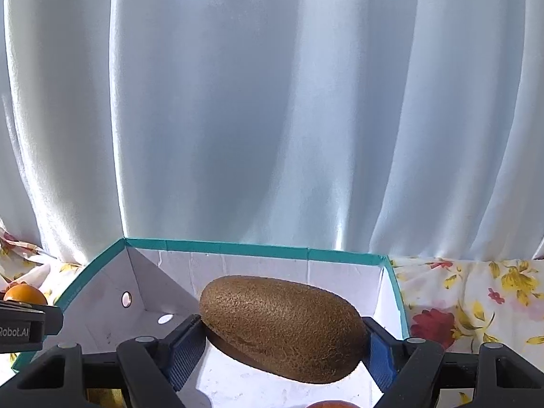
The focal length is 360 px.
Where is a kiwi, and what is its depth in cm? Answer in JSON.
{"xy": [289, 329], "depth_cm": 11.4}
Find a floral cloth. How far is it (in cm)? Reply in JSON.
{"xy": [539, 308], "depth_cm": 39.1}
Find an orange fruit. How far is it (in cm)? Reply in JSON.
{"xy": [25, 293], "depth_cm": 17.2}
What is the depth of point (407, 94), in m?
0.372
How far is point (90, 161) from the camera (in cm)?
41.4
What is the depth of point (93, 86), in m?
0.363
